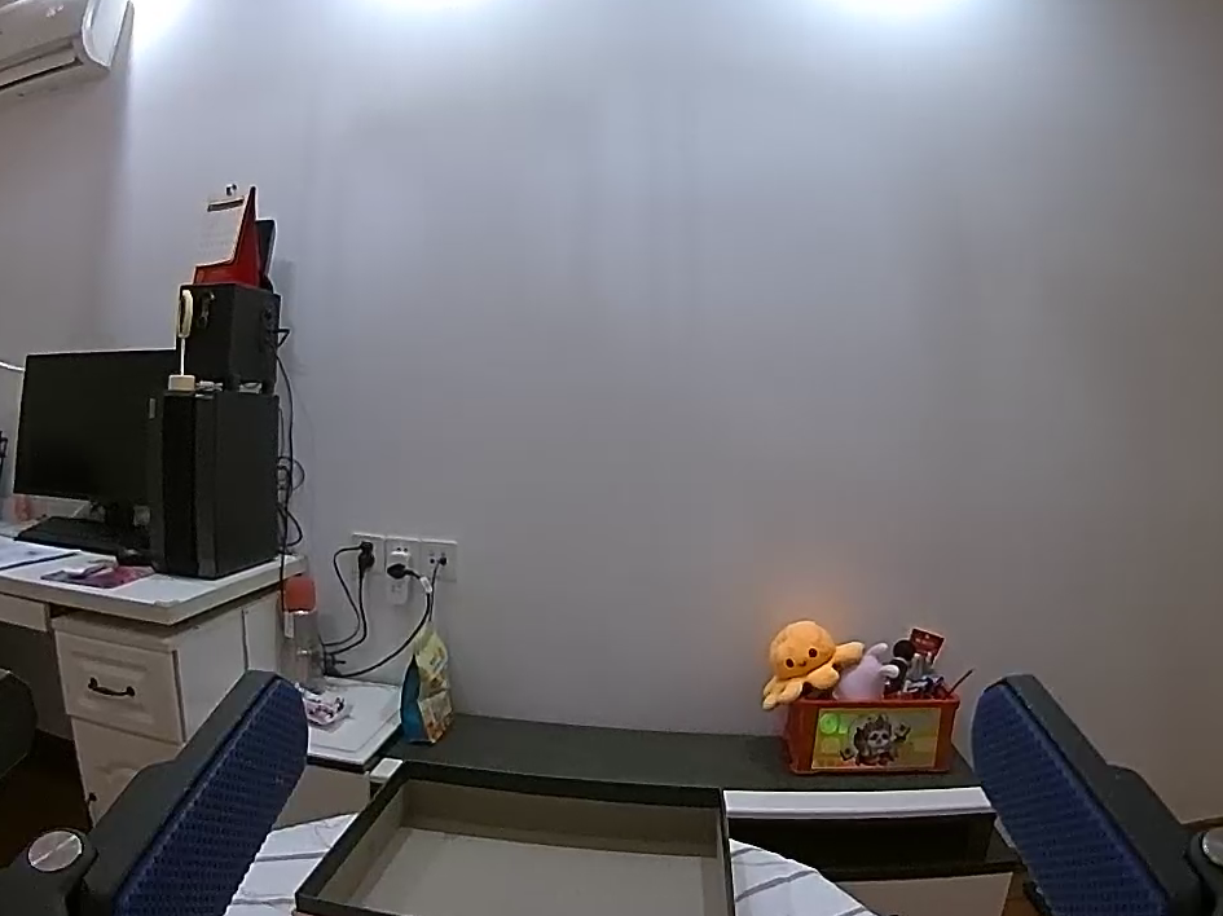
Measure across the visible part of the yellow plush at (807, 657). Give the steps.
Physical size ~ 18.0 cm
Endpoints: (771, 668), (860, 643)
Apparent size = sqrt((860 - 771)**2 + (668 - 643)**2) = 92 px
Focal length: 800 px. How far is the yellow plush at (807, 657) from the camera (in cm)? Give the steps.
Depth = focal length * physical size / apparent size = 800 * 18.0 / 92 = 156.5 cm
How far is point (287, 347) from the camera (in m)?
1.692
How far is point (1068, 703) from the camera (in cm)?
160.3
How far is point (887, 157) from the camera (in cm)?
161.3
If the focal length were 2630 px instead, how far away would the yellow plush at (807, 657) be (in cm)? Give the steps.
Depth = focal length * physical size / apparent size = 2630 * 18.0 / 92 = 514.6 cm
